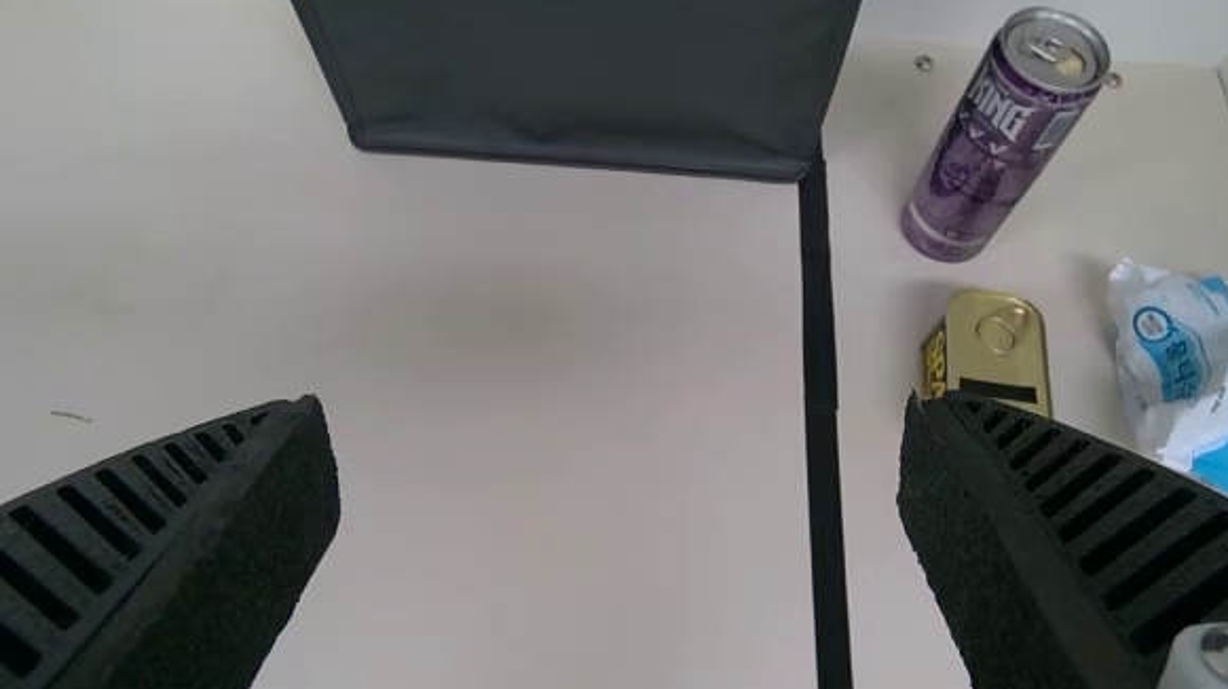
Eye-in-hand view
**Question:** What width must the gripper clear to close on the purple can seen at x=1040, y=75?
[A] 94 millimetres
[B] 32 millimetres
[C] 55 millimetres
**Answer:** C

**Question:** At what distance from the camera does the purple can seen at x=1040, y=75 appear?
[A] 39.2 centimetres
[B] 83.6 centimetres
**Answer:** A

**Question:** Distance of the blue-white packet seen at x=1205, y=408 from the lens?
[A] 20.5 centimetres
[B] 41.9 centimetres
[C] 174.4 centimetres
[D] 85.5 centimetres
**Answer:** B

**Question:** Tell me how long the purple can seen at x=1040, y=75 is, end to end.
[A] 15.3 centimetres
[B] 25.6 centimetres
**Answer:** A

